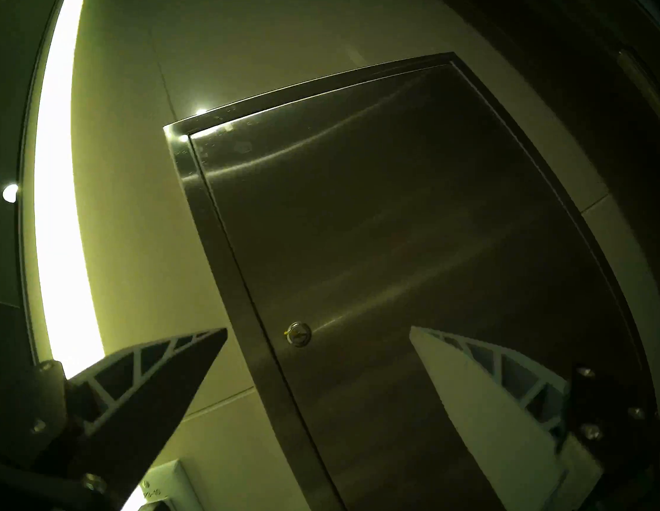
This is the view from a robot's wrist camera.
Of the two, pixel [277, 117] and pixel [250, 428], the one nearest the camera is pixel [250, 428].
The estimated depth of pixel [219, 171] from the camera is 303 mm.
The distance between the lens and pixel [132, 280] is 268 mm.
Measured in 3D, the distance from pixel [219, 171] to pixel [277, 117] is 95 mm.
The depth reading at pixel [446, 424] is 239 mm.
